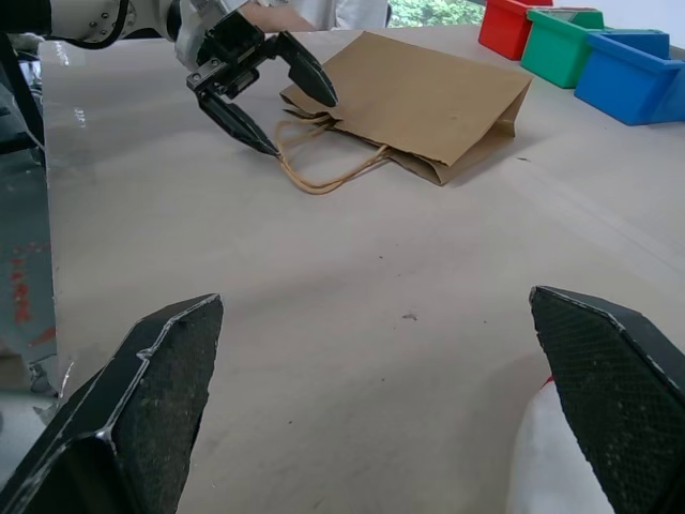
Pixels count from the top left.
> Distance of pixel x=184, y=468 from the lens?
Close to 0.075 metres.
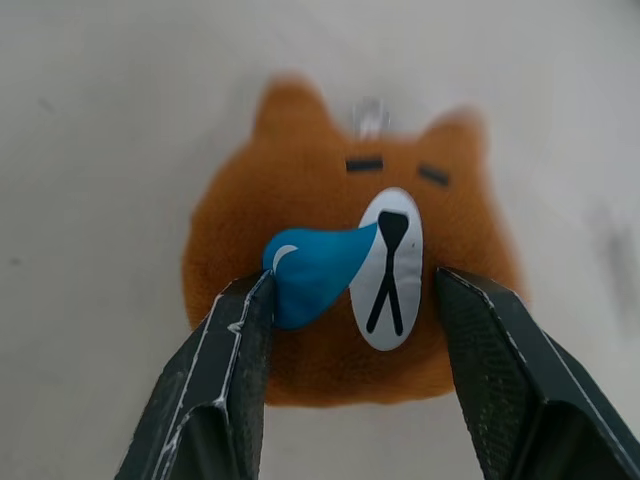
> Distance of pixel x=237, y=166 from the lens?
Close to 0.106 metres.
